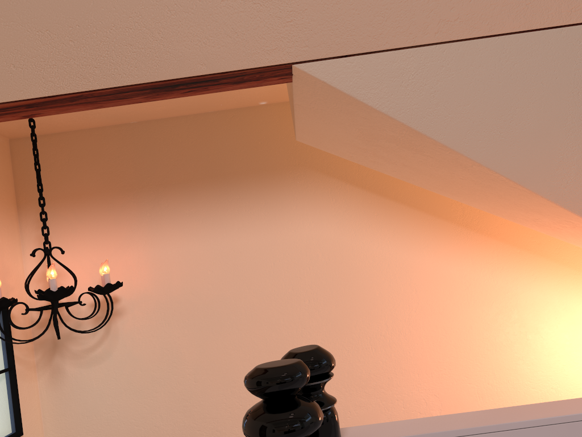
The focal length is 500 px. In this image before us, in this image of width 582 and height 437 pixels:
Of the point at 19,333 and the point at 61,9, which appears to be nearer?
the point at 61,9

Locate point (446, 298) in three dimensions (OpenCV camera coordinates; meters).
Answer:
(0.80, 0.31, 2.59)

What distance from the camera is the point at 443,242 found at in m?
2.60

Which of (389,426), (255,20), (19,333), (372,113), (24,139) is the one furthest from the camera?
(24,139)

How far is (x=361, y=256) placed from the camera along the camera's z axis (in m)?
2.61

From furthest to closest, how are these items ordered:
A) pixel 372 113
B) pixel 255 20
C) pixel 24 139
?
pixel 24 139 > pixel 372 113 > pixel 255 20

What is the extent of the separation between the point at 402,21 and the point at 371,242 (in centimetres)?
147

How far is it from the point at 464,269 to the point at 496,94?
53.4 inches

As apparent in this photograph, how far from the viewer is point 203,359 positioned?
8.55 feet

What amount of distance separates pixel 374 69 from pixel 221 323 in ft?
5.43

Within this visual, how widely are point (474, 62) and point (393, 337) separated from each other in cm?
158

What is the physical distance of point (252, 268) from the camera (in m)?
2.62

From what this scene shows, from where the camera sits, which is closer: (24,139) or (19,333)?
(19,333)

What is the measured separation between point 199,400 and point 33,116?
168 cm

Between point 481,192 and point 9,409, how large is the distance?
7.49 ft

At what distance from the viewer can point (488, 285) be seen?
8.47 ft

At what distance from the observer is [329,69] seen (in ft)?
4.38

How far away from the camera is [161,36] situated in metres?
1.22

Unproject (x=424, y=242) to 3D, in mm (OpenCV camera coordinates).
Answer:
(692, 21, 2603)

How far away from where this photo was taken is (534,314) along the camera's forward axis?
2570 millimetres

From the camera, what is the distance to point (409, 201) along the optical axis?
262 centimetres

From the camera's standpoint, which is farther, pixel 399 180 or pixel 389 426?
pixel 399 180

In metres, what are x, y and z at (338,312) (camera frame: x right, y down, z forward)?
(0.24, 0.38, 2.60)
